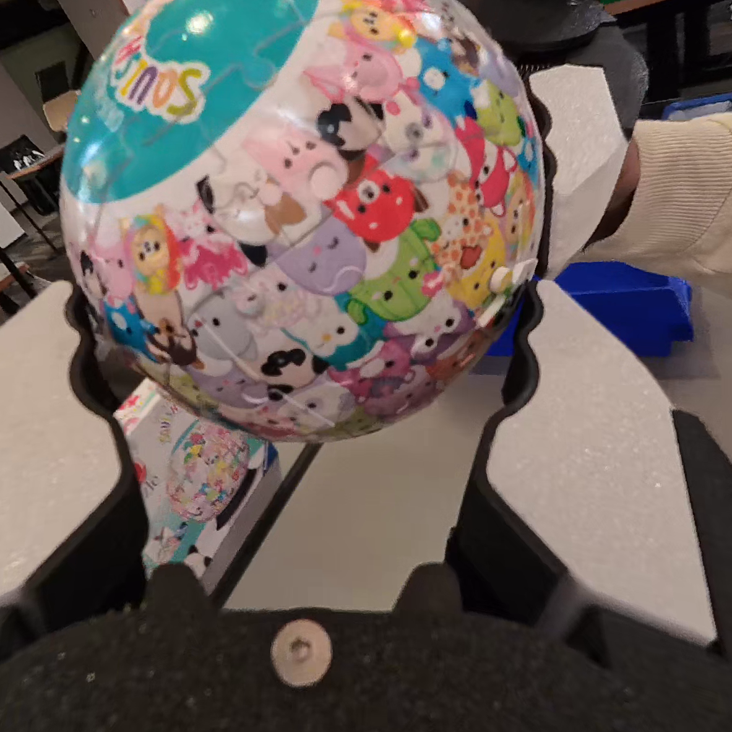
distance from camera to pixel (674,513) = 7cm
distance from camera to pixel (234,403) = 10cm
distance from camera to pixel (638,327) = 54cm
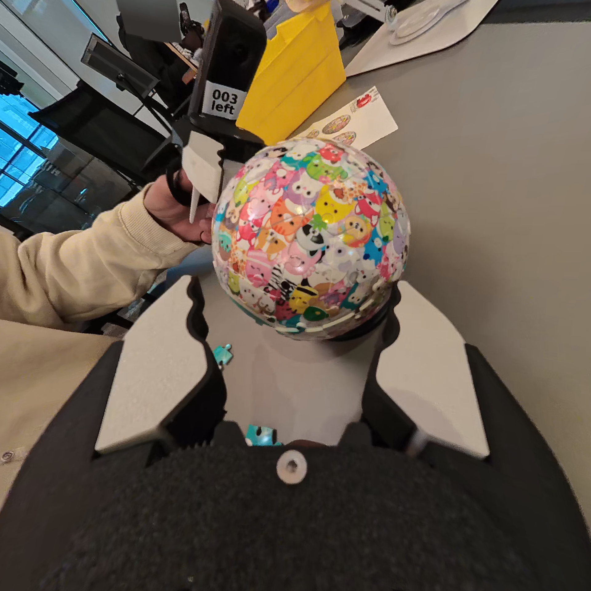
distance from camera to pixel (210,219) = 26cm
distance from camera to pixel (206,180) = 16cm
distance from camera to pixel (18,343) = 28cm
